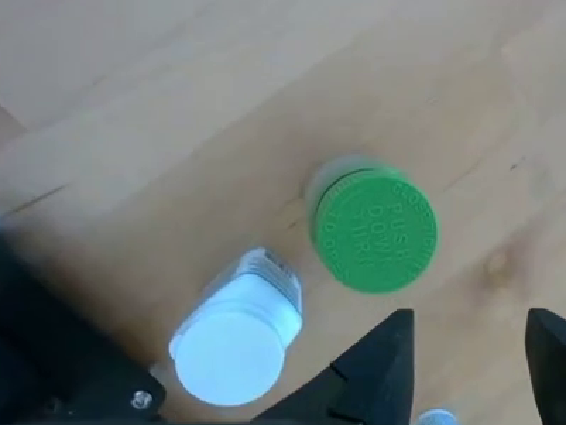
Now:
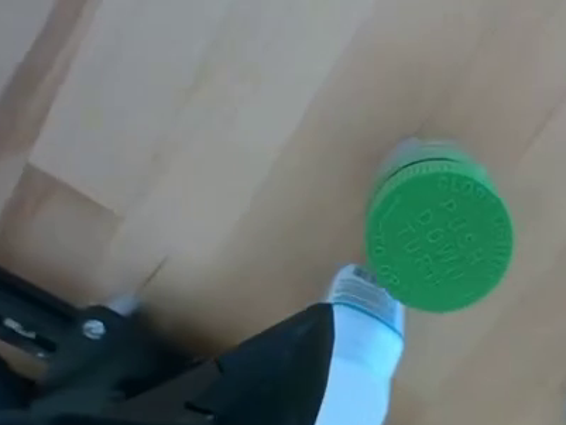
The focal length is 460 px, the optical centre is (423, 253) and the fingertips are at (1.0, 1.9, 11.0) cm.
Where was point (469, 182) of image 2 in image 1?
[416, 195]
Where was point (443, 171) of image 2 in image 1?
[401, 180]
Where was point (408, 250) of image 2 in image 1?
[354, 234]
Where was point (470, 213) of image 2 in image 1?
[410, 219]
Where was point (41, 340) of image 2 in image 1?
out of view
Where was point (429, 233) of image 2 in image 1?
[374, 225]
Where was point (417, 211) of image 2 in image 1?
[370, 204]
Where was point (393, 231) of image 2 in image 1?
[348, 214]
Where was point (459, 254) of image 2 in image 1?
[391, 249]
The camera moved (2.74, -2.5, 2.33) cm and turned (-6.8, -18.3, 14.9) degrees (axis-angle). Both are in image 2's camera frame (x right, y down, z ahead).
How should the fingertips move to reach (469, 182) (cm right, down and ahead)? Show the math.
Match in image 1: (416, 195)
Lens distortion: small
Without the rotation = (416, 195) rotated by (6.8, 18.3, -14.9) degrees = (544, 119)
Disparity in x = 544 - 469 = 75 px
Pixels from centre = 544 - 423 = 121 px
Depth = (focal length * move right - pixels from centre * move ahead) / disparity = (460 * 2.74 - 121 * 2.33) / 75 = (1260.4 - 281.93) / 75 = 978.47 / 75 = 13.0 cm
Right of the camera = (x - centre x) * depth / focal length = (469 - 423) * 13.0 / 460 = 1.3 cm
Down from the camera = (y - centre y) * depth / focal length = (182 - 253) * 13.0 / 460 = -2.0 cm
Offset = (right, down, depth) - fingertips = (1.3, -2.0, 13.0) - (1.0, 1.9, 11.0) = (0.3, -3.9, 2.0) cm
Between the fingers? no
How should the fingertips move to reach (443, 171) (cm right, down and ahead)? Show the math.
Match in image 1: (401, 180)
Lens distortion: small
Without the rotation = (401, 180) rotated by (6.8, 18.3, -14.9) degrees = (524, 109)
Disparity in x = 524 - 443 = 81 px
Pixels from centre = 524 - 423 = 101 px
Depth = (focal length * move right - pixels from centre * move ahead) / disparity = (460 * 2.74 - 101 * 2.33) / 81 = (1260.4 - 235.33) / 81 = 1025.07 / 81 = 12.7 cm
Right of the camera = (x - centre x) * depth / focal length = (443 - 423) * 12.7 / 460 = 0.6 cm
Down from the camera = (y - centre y) * depth / focal length = (171 - 253) * 12.7 / 460 = -2.3 cm
Offset = (right, down, depth) - fingertips = (0.6, -2.3, 12.7) - (1.0, 1.9, 11.0) = (-0.4, -4.2, 1.7) cm
Between the fingers? no
